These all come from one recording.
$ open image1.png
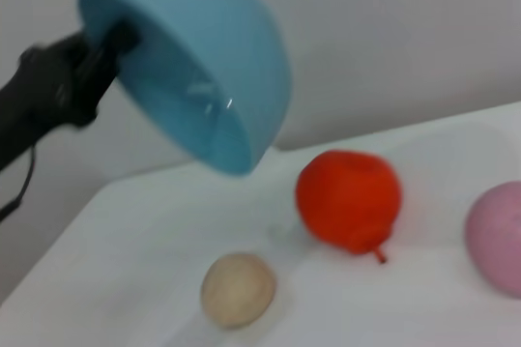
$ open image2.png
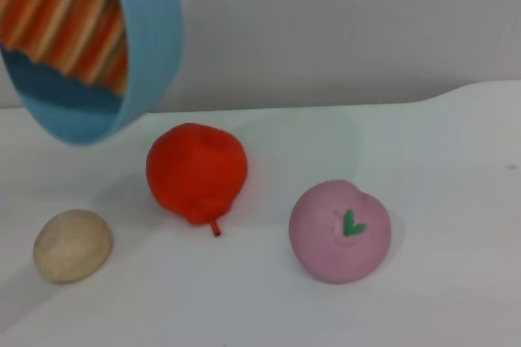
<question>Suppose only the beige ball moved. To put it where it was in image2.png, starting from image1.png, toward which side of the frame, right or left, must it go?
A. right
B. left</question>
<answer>B</answer>
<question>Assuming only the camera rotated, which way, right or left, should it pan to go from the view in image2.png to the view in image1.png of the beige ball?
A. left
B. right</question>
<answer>A</answer>
